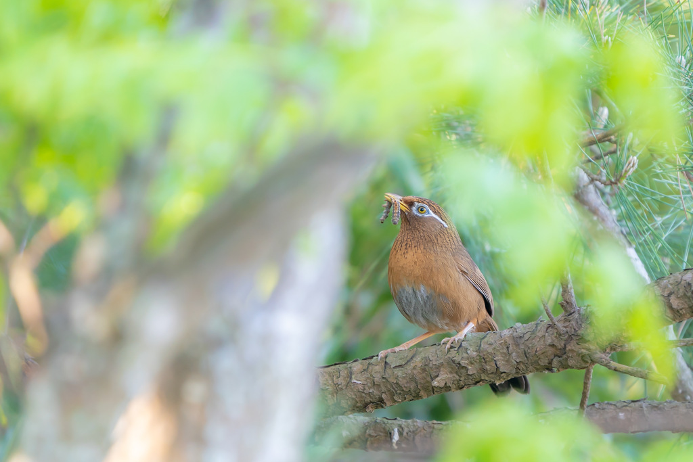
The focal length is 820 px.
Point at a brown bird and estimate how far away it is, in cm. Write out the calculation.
Location: (437, 279)
Edges: (394, 194), (497, 394)
Span in pixels = √((497 - 394)² + (394 - 194)²) = 225 px
True span ≈ 19.0 cm
Depth = focal length × true span / span in pixels = 820 × 19.0 / 225 = 69.2 cm
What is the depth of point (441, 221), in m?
0.708
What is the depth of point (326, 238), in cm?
39.9
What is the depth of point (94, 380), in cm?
37.6
